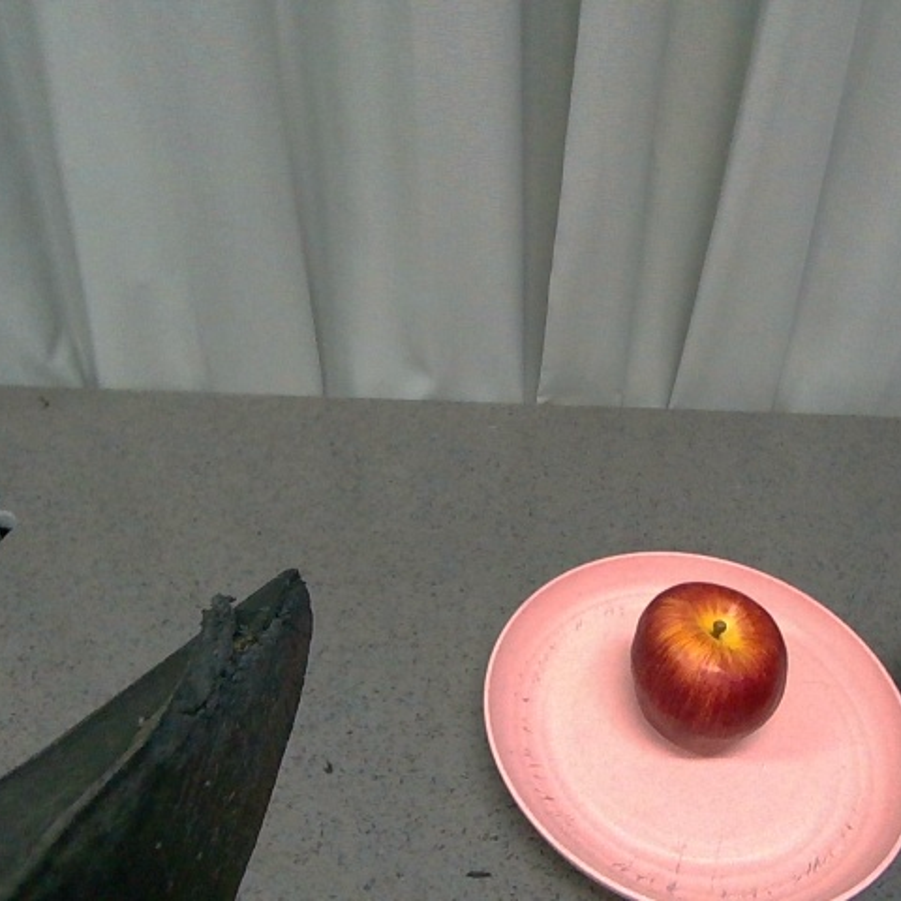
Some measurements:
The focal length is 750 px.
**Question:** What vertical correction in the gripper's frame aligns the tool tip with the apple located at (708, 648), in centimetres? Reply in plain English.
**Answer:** You'd move 19.2 cm down.

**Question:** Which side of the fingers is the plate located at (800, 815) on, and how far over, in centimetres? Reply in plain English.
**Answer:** It's 11.5 cm to the right.

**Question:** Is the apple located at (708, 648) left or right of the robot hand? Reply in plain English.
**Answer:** Right, judging by the image.

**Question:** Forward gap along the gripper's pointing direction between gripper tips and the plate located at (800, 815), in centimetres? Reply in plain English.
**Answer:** Something like 15.1 cm.

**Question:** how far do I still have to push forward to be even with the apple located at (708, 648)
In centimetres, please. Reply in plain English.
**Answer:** 19.0 cm or so.

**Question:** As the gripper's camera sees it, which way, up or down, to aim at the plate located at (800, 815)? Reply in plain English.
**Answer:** Should be down.

